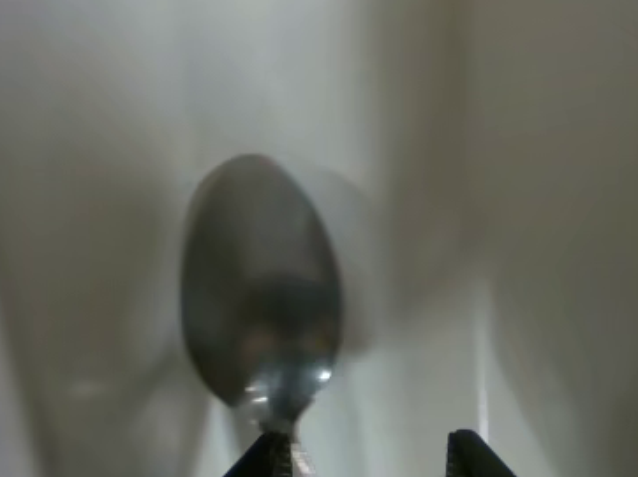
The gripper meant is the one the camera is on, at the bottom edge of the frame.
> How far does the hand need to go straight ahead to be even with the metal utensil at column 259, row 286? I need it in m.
~0.014 m.
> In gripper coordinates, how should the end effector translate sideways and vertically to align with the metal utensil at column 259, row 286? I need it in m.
Left 0.019 m, up 0.025 m.
